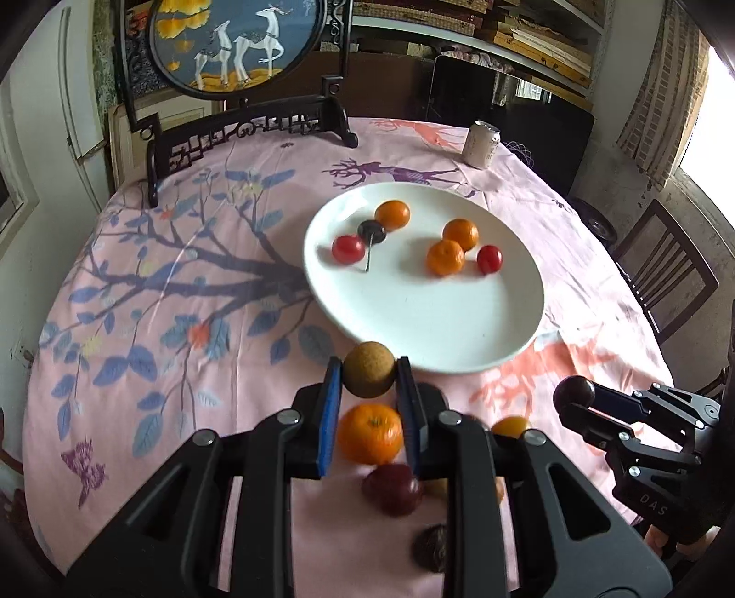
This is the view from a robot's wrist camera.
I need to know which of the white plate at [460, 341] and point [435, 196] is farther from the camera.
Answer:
point [435, 196]
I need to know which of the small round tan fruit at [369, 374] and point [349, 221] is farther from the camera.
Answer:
point [349, 221]
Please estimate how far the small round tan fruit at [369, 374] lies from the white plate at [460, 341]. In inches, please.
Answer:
approx. 6.0in
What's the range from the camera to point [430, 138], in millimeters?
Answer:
approx. 560mm
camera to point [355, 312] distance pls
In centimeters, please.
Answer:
approx. 24.4cm
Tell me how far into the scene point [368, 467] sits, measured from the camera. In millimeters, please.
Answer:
approx. 175mm
